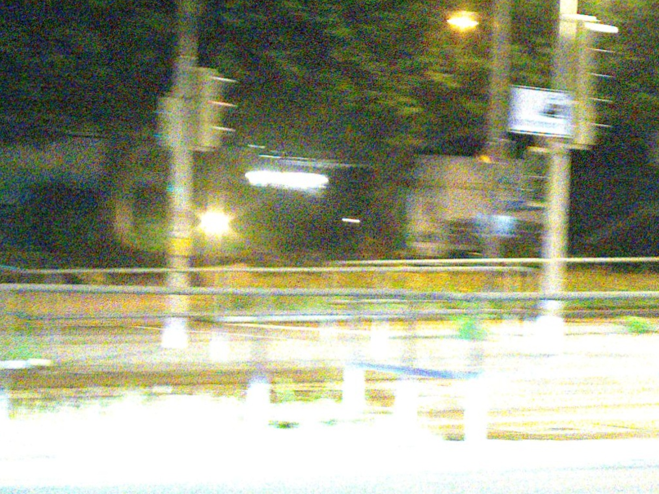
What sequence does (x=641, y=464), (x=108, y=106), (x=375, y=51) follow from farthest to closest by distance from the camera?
1. (x=108, y=106)
2. (x=375, y=51)
3. (x=641, y=464)

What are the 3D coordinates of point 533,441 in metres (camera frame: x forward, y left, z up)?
(13.40, -1.23, -1.16)

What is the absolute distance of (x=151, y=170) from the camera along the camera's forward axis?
48797 millimetres

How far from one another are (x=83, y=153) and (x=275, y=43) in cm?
1007

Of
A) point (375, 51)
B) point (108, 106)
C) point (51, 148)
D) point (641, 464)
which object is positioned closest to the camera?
point (641, 464)

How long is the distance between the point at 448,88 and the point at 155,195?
9.42 metres

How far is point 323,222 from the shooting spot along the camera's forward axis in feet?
177

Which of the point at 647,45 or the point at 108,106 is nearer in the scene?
the point at 647,45

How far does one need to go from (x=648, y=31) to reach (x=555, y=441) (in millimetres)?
31965

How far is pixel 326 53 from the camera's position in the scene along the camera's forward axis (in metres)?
45.6

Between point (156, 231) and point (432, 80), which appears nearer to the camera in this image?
point (432, 80)

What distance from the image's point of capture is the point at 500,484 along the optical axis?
1226 cm

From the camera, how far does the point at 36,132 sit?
1868 inches

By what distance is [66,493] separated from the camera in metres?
11.7

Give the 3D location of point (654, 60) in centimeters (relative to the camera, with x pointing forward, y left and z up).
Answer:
(4566, -666, 380)

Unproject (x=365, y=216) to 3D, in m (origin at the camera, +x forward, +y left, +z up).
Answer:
(55.80, -0.90, 0.77)

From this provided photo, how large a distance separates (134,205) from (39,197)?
373 cm

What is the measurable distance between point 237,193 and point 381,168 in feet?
19.7

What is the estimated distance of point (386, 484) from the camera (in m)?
12.1

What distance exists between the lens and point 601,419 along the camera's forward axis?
1554cm

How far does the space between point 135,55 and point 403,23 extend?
574 centimetres

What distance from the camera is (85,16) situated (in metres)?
43.6

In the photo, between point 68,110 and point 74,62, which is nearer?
point 74,62
